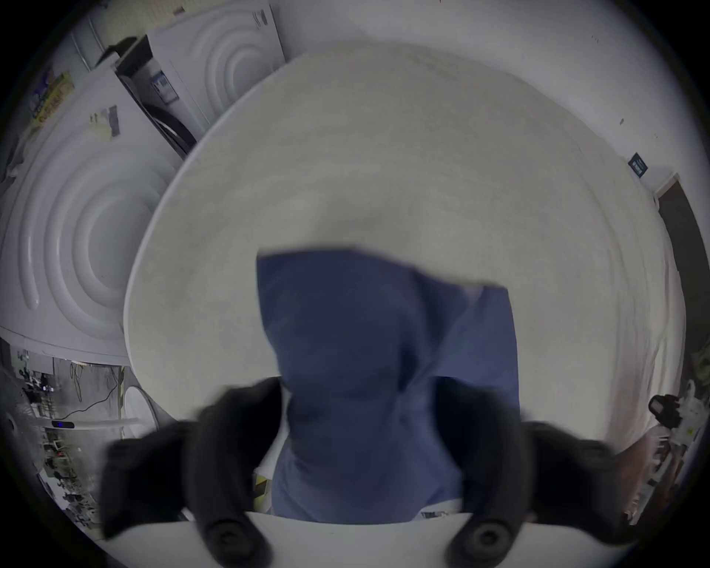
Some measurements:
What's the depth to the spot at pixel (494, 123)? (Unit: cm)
about 24.0 centimeters
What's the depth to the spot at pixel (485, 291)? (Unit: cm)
about 17.7 centimeters
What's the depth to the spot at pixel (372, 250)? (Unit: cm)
about 19.8 centimeters
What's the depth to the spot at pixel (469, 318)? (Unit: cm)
about 17.0 centimeters
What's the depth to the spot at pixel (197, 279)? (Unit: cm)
about 20.9 centimeters
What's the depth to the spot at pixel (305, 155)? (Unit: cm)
about 23.6 centimeters
